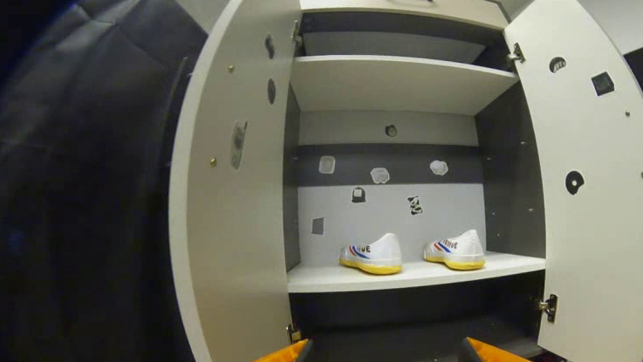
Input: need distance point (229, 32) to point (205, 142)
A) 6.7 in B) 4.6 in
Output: B
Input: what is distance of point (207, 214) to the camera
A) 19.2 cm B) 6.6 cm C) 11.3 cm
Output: A
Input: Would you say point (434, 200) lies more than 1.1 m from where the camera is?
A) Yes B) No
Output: B
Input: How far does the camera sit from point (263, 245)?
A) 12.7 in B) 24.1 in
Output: A
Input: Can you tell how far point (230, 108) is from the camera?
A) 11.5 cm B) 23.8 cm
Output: B
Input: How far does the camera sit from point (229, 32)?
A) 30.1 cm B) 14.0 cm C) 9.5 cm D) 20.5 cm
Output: D
